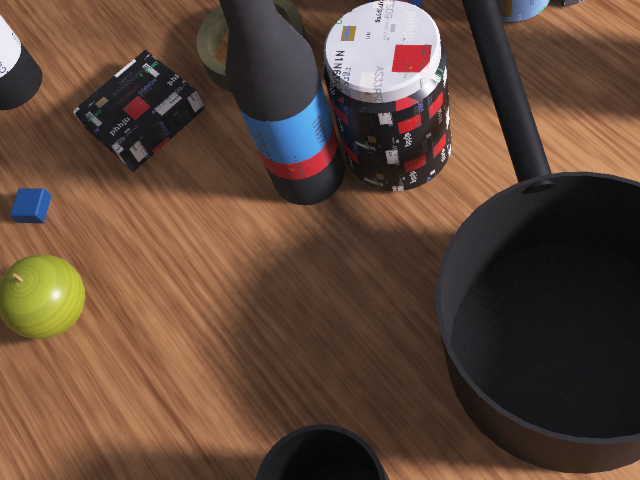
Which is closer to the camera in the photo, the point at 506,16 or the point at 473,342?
the point at 473,342

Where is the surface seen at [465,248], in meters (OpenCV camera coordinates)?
(0.095, 0.006, 0.522)

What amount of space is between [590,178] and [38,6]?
57.1 cm

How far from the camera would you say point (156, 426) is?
577mm

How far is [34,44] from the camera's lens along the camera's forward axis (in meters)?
0.775

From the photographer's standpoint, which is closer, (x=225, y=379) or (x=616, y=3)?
(x=225, y=379)

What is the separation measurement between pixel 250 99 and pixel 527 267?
0.757 ft

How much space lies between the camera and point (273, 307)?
603 mm

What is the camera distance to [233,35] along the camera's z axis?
0.491m

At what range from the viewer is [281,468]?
482 mm

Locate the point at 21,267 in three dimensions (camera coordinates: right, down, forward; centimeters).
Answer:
(-22.0, 2.0, 59.0)

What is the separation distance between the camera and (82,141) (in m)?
0.709

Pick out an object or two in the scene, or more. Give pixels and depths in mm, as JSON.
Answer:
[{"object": "jar", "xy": [389, 94], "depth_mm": 520}]

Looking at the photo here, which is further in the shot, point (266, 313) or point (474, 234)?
point (266, 313)

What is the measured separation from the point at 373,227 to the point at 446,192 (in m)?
0.063

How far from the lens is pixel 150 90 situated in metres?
0.685

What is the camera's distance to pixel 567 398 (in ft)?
1.741

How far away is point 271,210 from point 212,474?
0.683 feet
